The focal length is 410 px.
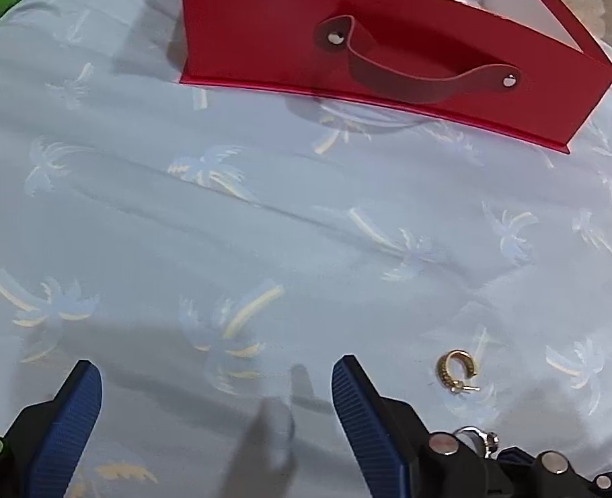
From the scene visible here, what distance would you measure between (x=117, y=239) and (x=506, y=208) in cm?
22.4

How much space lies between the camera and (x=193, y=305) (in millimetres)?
161

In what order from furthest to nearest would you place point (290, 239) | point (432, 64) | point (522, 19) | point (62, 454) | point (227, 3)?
1. point (522, 19)
2. point (432, 64)
3. point (227, 3)
4. point (290, 239)
5. point (62, 454)

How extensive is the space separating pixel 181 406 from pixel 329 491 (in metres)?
0.06

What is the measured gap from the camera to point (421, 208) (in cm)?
22.3

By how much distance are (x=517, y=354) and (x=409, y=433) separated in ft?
0.41

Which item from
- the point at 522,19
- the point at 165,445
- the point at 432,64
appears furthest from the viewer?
the point at 522,19

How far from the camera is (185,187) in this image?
0.20m

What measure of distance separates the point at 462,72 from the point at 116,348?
0.27 metres

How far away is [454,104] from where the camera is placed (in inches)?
11.01

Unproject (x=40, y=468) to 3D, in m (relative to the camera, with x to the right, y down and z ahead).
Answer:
(-0.052, 0.046, 0.063)

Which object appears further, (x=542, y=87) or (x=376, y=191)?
(x=542, y=87)

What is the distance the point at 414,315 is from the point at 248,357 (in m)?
0.08

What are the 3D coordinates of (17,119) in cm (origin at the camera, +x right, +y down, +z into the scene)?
(-18.0, -8.6, 20.9)

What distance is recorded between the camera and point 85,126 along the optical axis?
0.703ft

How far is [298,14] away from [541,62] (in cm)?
17.4

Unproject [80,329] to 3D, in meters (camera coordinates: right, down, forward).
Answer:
(-0.088, 0.032, 0.143)

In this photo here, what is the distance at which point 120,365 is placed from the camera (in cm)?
13.9

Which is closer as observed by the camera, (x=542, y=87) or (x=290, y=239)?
(x=290, y=239)

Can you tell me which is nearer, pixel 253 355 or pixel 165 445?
pixel 165 445

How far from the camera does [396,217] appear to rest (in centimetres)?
21.5

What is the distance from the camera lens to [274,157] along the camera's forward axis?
8.79 inches

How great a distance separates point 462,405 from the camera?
15.8cm
